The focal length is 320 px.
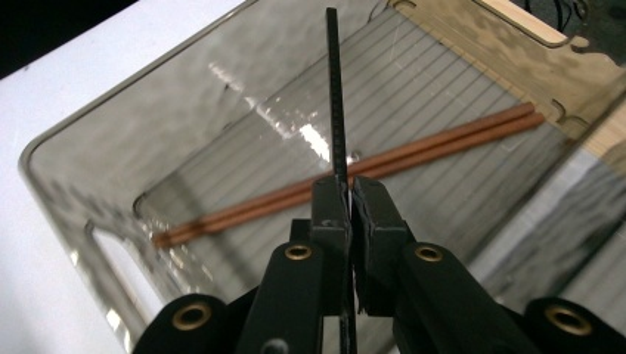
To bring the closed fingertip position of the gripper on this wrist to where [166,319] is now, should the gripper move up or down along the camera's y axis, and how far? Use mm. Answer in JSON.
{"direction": "down", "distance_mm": 18}

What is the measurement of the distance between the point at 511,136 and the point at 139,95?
8.58 inches

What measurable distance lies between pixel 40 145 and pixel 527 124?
26.3 centimetres

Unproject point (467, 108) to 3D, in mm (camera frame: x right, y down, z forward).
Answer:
(104, -46, 215)

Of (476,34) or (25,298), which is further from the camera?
(476,34)

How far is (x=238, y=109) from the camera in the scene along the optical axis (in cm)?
21.5

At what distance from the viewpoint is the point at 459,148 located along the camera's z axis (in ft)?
0.652

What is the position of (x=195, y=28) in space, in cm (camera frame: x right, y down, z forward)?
(-9.5, -12.1, 26.0)

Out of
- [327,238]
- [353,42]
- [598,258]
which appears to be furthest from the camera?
[353,42]

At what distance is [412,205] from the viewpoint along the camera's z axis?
0.193 metres

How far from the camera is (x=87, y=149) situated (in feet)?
0.516

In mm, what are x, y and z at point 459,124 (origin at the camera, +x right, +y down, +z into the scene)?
(97, -35, 210)

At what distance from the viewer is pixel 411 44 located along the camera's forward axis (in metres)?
0.237

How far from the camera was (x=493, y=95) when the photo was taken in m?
0.217

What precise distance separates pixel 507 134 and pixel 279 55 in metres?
0.154

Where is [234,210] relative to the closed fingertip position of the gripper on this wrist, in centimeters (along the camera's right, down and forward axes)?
(-5.6, 1.3, 7.8)

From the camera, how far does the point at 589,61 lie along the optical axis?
179 millimetres

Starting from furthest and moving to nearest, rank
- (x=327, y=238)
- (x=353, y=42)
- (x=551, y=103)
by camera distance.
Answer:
(x=353, y=42) → (x=551, y=103) → (x=327, y=238)

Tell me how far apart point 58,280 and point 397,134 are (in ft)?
0.750

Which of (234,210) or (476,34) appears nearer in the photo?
(234,210)

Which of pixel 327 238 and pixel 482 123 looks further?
pixel 482 123

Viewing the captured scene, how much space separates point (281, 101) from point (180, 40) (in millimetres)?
106

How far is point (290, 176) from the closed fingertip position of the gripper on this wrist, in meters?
0.095

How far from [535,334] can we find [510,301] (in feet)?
0.466

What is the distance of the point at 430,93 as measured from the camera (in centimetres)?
22.1

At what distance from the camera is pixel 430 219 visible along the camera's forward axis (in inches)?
7.43

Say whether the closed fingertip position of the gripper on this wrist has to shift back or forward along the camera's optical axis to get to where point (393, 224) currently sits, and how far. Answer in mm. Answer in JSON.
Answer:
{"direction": "back", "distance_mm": 39}
